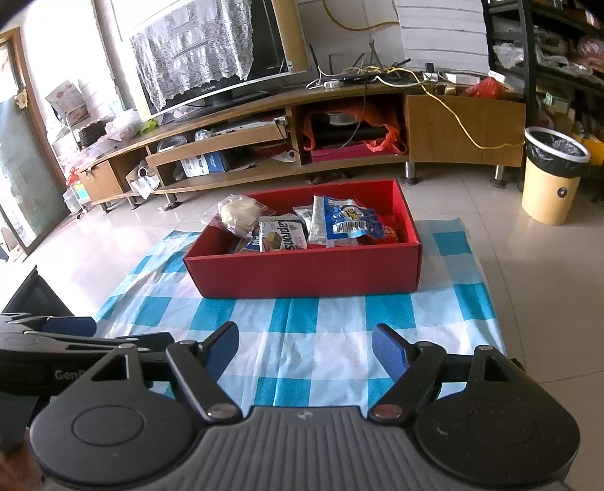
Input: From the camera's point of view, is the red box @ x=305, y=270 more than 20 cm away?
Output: yes
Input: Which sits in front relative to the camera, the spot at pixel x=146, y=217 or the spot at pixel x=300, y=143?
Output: the spot at pixel x=300, y=143
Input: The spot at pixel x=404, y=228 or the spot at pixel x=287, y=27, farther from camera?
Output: the spot at pixel x=287, y=27
